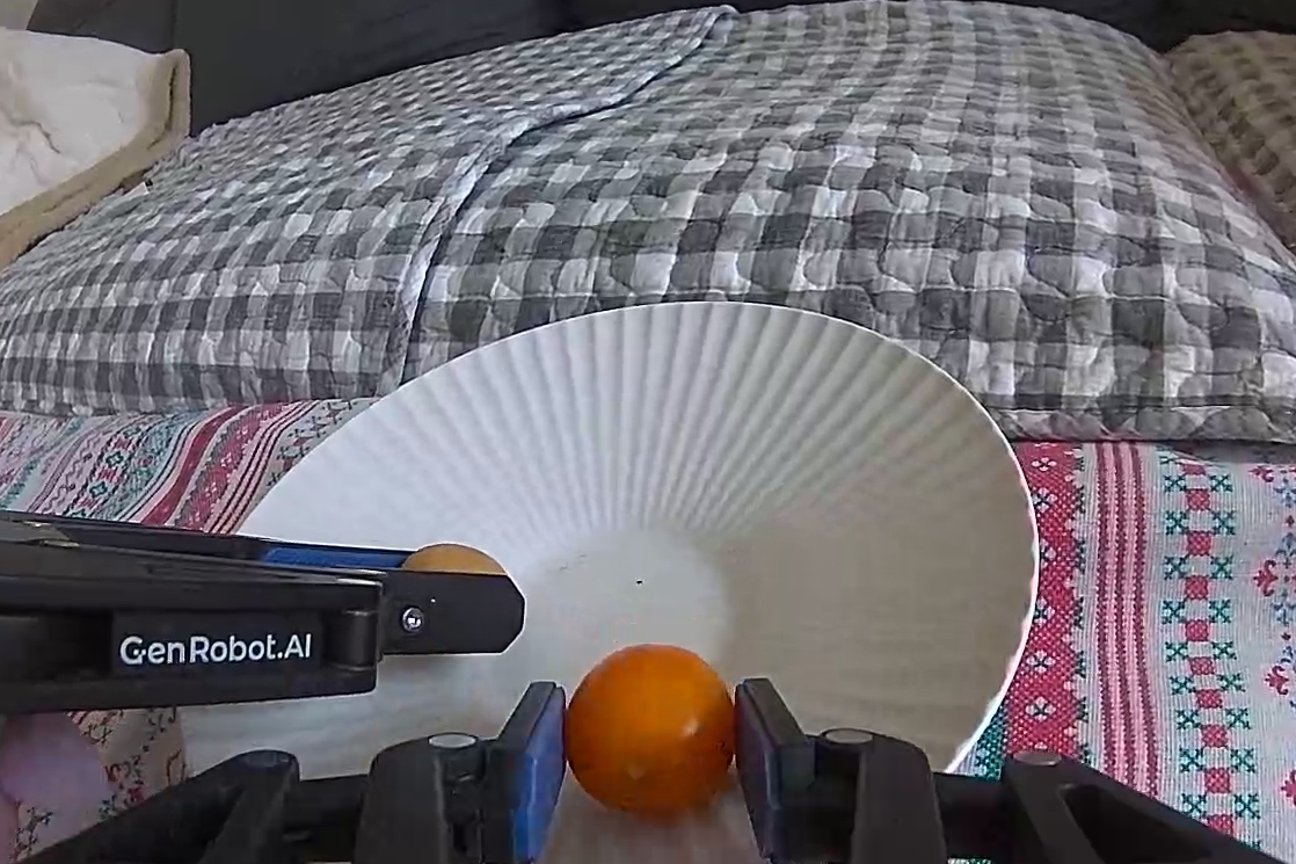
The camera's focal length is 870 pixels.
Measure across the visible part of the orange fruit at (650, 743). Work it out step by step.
Physical span ≈ 3.0 cm
Opposite edges: (650, 644), (650, 821)
Apparent span = 821 − 644 = 177 px
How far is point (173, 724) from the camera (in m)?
0.226
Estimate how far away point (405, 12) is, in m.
0.774
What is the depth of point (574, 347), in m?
0.277
